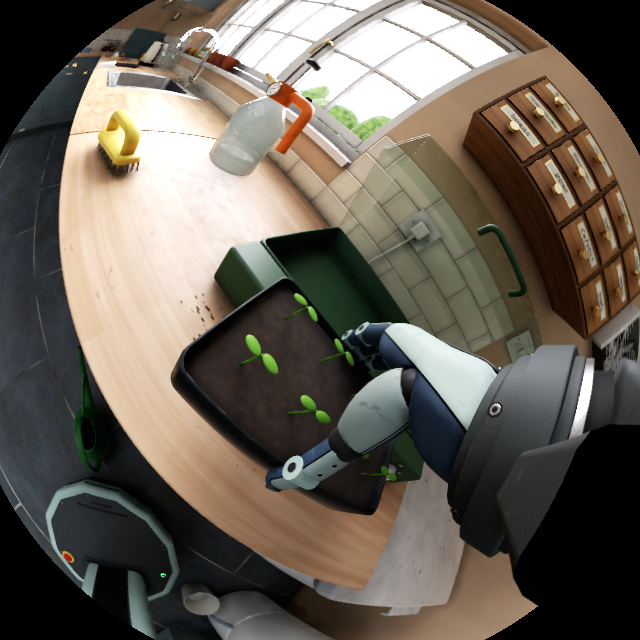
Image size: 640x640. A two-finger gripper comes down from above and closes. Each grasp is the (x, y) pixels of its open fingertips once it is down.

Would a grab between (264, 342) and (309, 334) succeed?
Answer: No

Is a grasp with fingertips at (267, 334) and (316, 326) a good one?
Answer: No

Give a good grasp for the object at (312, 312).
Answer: [[267, 320], [307, 315]]

